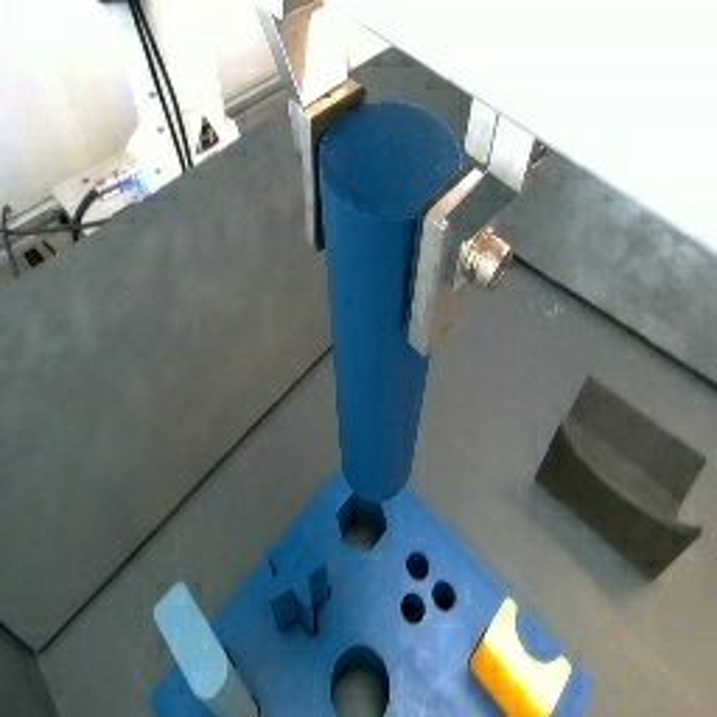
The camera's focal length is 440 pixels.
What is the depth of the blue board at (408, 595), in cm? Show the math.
Actual size ≈ 21.8 cm
Endpoints: (233, 595), (508, 595)
Size in pixels = 508 − 233 = 275 px
Depth = focal length × actual size / size in pixels = 440 × 21.8 / 275 = 34.9 cm
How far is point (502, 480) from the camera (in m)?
0.454
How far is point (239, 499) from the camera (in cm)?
44.4
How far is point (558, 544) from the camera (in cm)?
41.9
